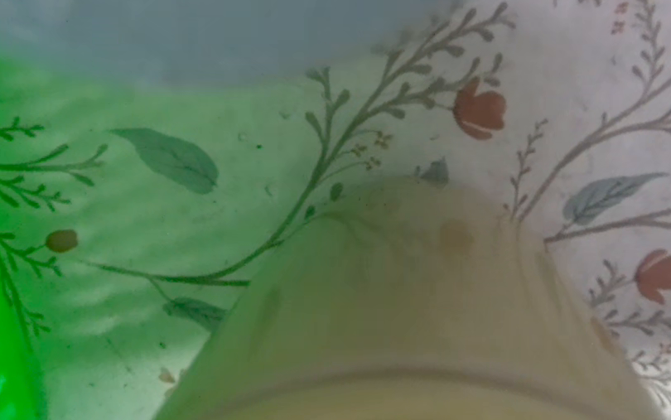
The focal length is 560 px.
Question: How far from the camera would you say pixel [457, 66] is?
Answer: It's 12.3 cm away.

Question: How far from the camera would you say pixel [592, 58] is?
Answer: It's 11.8 cm away.

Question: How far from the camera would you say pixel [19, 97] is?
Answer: It's 14.2 cm away.

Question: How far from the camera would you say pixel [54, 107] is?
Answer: It's 14.1 cm away.

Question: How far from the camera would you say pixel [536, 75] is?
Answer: It's 12.1 cm away.

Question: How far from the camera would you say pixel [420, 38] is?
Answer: It's 12.3 cm away.

